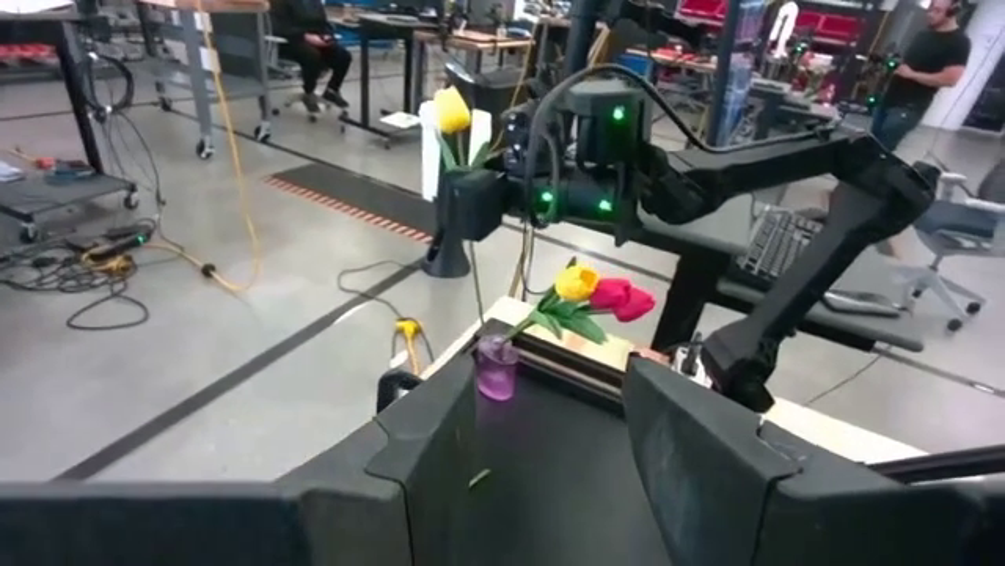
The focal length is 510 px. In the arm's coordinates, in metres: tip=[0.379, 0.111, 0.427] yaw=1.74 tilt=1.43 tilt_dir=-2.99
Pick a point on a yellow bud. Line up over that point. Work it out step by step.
Yellow bud: pixel (573, 283)
Going straight down, the gripper lands: below the image
Gap right in the image ≈ 0.074 m
Gap up in the image ≈ 0.349 m
Image right, in the arm's axes = (cos(yaw), sin(yaw)) = (cos(1.74), sin(1.74)) = (-0.168, 0.986)
Image up, in the arm's axes = (-sin(yaw), cos(yaw)) = (-0.986, -0.168)
Move = gap right × image right + gap up × image up = 0.074 × (-0.168, 0.986) + 0.349 × (-0.986, -0.168) = (-0.357, 0.014) m
Goal = tip + move = (0.379, 0.111) + (-0.357, 0.014) = (0.022, 0.125) m
Distance to move = √((-0.357)² + 0.014²) = 0.357 m
Lined up to begin with (within 0.02 m)? 0.357 ≥ 0.02, so no
